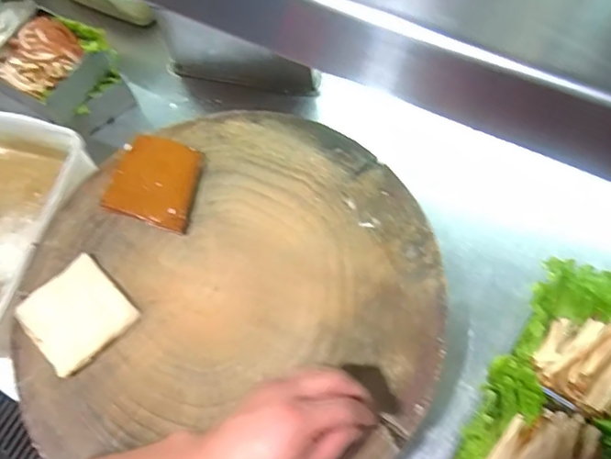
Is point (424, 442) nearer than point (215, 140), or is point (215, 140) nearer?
point (424, 442)

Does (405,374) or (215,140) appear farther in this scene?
(215,140)

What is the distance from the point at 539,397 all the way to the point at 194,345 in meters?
0.362

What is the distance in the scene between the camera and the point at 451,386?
61.9 cm

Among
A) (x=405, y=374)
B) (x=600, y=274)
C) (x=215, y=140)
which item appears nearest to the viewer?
(x=405, y=374)

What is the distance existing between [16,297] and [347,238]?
370 millimetres

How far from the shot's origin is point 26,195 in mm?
783

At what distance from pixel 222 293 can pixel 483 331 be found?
0.986 feet

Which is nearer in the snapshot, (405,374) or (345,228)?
(405,374)

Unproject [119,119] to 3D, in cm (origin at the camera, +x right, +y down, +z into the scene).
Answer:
(-27.3, -16.1, 82.1)

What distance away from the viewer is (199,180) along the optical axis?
2.160ft

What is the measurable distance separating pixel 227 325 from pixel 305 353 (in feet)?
0.297

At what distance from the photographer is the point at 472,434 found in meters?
0.546

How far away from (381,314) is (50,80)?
0.508 metres

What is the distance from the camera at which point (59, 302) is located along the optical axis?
23.81 inches

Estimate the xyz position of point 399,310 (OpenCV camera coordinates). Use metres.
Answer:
(0.096, 0.083, 0.570)

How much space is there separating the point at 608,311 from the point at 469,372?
16.2 cm

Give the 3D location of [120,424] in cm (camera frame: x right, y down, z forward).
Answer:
(-18.2, 19.2, 54.9)

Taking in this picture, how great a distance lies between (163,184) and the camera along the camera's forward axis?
0.648 m

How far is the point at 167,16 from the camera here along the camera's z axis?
32.11 inches

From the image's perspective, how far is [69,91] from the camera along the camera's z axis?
730 mm

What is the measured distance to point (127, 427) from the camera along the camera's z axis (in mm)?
552

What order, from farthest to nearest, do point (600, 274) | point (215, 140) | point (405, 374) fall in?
point (215, 140) → point (600, 274) → point (405, 374)
